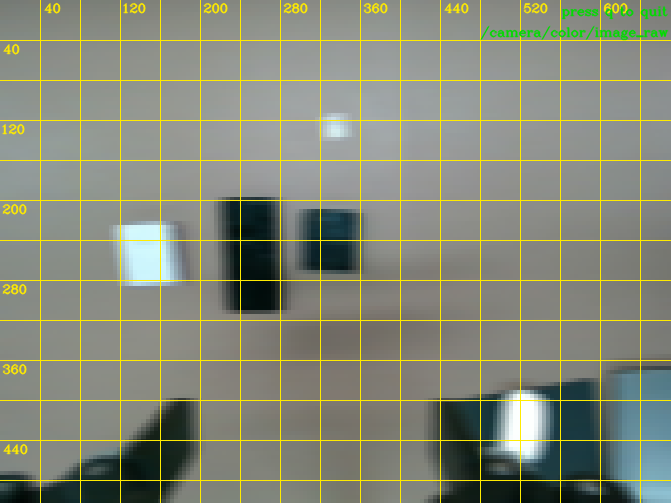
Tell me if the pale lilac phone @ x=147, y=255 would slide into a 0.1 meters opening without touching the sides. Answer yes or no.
yes
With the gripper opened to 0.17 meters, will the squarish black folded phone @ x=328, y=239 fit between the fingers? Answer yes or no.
yes
